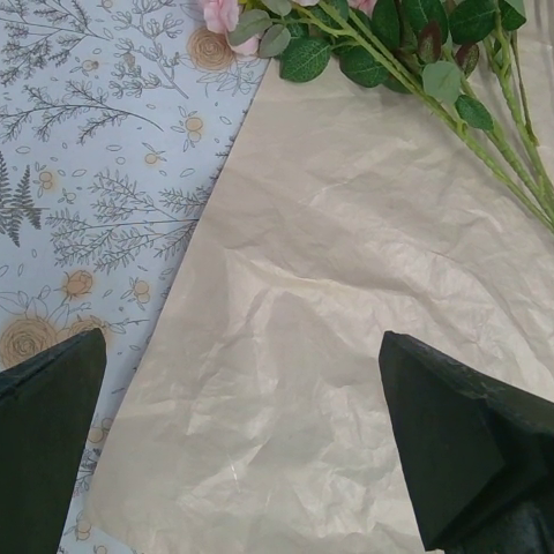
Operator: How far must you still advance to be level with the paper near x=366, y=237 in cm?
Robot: The approach-axis offset between the TCP and the paper near x=366, y=237 is 17.9 centimetres.
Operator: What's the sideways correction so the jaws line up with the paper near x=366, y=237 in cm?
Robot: Relative to the jaws, the side-to-side position of the paper near x=366, y=237 is 8.9 centimetres right.
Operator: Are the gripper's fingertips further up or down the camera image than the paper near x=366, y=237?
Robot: In the camera image, the gripper's fingertips appear further down.
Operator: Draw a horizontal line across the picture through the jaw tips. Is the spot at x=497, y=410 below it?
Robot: Yes.
